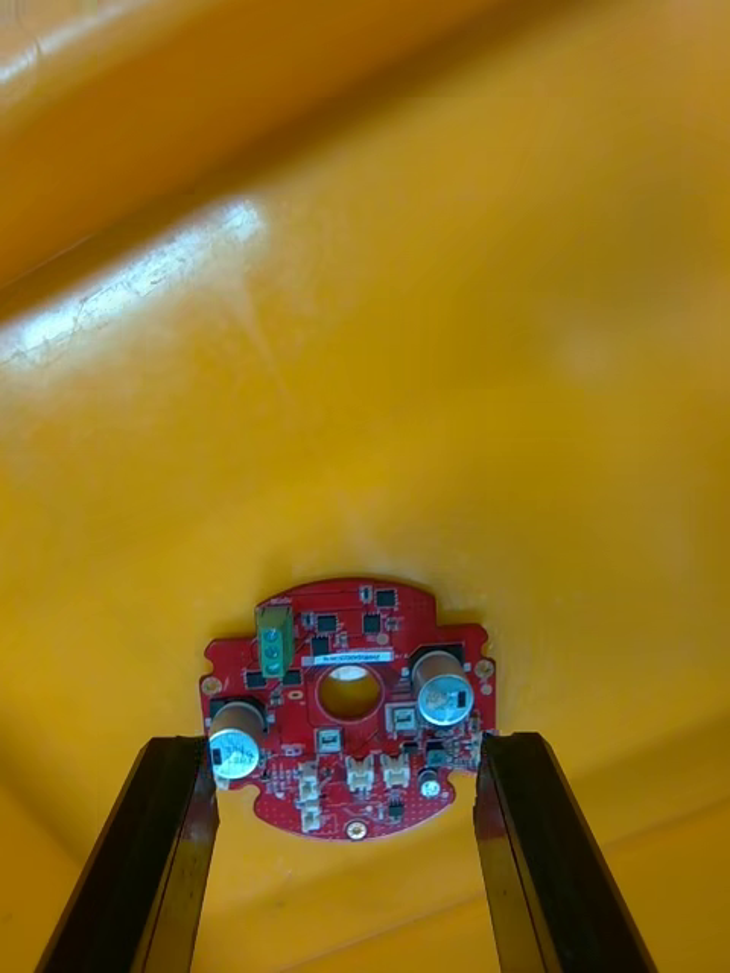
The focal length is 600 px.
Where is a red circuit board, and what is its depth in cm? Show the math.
Location: (295, 710)
Edges: (203, 714), (495, 703)
Size in pixels = sqrt((495 - 203)^2 + (714 - 703)^2) = 292 px
Actual size ≈ 9.2 cm
Depth = focal length * actual size / size in pixels = 600 * 9.2 / 292 = 18.9 cm
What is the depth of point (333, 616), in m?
0.179
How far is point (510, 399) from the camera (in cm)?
16.2
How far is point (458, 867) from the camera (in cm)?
22.6
